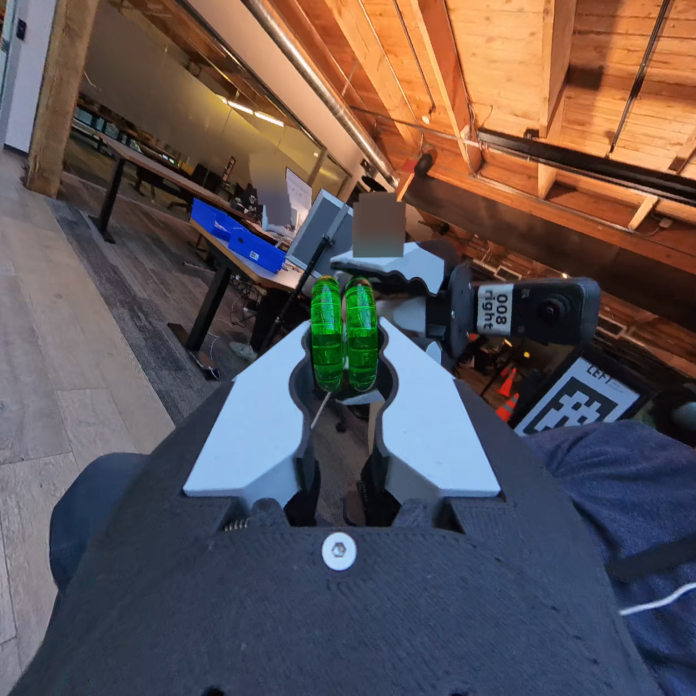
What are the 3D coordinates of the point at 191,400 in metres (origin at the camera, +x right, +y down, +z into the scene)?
(-0.763, 0.258, 1.428)

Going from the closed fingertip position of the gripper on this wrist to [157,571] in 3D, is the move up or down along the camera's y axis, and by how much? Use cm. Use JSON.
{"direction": "down", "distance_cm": 5.3}

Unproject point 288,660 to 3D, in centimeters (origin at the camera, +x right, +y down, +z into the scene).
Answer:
(-0.8, 4.2, 3.9)

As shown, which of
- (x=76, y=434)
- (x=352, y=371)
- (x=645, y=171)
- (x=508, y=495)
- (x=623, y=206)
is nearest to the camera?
(x=508, y=495)

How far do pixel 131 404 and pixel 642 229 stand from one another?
5.912 metres

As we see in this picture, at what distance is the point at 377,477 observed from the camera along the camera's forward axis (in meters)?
0.080

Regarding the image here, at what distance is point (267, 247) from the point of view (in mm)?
1664

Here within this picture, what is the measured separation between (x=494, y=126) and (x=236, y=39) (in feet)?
12.152

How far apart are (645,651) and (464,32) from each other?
4618 mm

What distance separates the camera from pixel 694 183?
266.2 cm

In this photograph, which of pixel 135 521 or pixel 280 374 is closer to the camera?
pixel 135 521

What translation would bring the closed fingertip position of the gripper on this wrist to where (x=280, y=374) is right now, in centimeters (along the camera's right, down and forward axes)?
(-2.2, 2.3, -5.6)

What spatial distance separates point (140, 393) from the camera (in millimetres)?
1296

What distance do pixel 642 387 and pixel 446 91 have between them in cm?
439.4

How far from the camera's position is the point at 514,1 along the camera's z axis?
98.67 inches

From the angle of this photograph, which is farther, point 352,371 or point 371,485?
point 371,485

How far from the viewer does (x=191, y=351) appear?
172.3cm

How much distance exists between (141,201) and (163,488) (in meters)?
5.805

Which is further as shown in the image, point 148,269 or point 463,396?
point 148,269

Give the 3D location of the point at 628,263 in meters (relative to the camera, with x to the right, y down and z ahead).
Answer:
(3.869, -1.161, 4.024)

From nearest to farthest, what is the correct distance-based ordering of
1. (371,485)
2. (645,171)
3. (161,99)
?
(371,485), (645,171), (161,99)

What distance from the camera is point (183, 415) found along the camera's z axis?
1.323m

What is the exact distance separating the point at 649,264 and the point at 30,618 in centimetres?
598.9

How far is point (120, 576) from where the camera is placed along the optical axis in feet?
0.167

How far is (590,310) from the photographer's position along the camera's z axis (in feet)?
0.614

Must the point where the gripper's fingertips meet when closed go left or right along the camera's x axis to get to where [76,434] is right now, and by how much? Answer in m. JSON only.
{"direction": "left", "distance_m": 0.925}

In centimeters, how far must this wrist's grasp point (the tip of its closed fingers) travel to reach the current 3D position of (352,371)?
3.5
